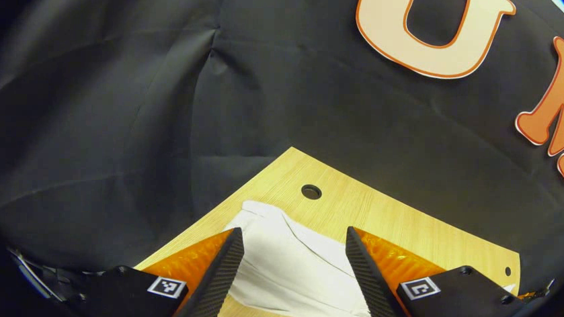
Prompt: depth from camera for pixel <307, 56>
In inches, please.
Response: Around 15.3 in.

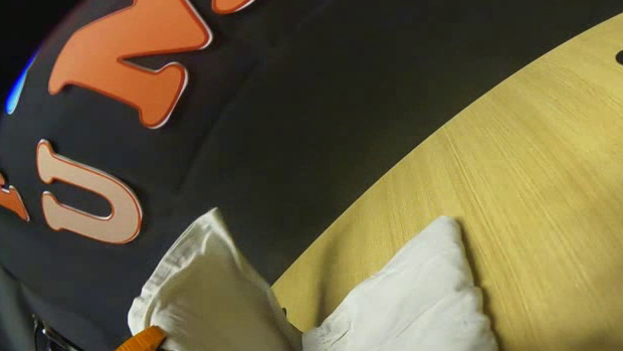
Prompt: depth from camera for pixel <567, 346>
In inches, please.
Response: Around 6.0 in.

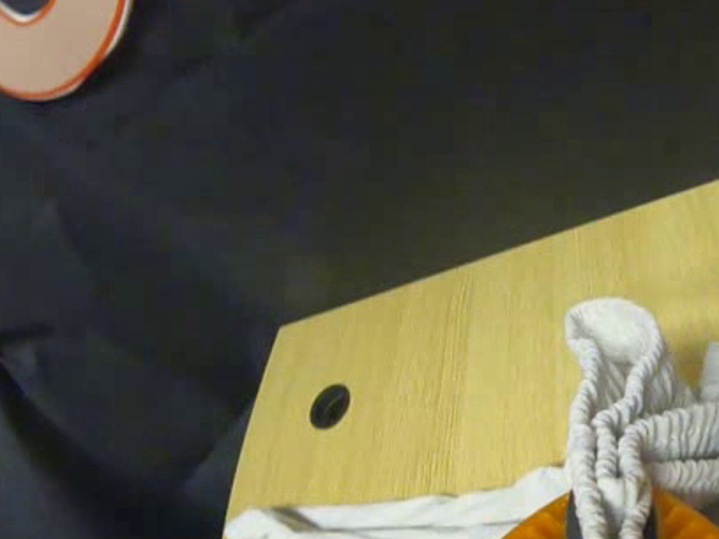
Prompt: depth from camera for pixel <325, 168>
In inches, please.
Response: Around 16.7 in.

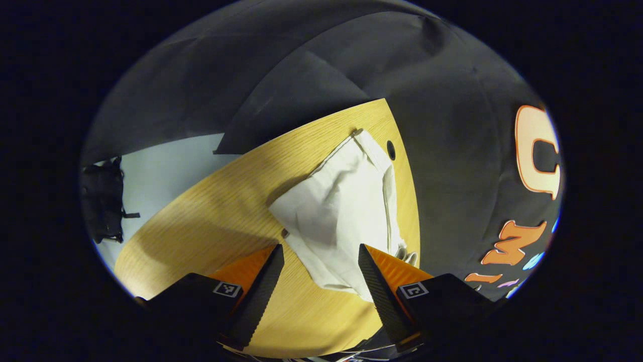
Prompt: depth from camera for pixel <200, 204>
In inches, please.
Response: Around 3.6 in.

